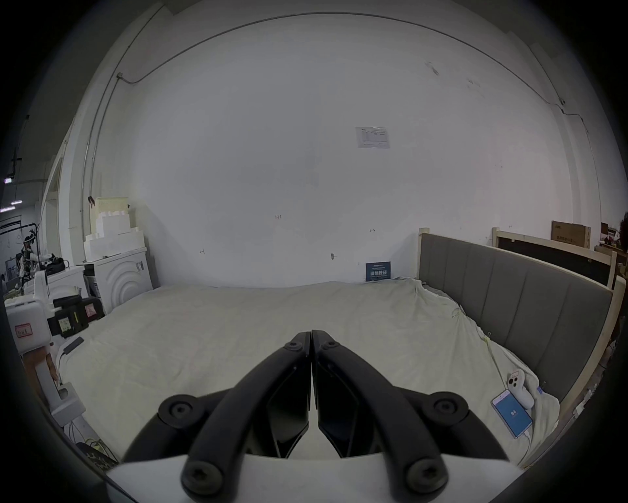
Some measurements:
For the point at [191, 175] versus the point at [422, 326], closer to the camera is the point at [422, 326].
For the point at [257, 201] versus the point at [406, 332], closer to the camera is the point at [406, 332].
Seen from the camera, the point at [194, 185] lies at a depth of 118.0 cm.
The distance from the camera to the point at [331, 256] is 122.8 cm.
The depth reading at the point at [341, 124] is 105.9 cm.
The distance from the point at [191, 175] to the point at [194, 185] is 9.4 cm.
